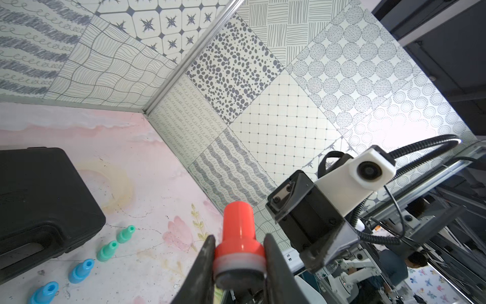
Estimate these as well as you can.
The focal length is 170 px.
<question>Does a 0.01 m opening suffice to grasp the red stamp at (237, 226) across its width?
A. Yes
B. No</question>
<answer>B. No</answer>
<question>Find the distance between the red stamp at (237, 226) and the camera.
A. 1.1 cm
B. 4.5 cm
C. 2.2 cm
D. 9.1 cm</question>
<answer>D. 9.1 cm</answer>
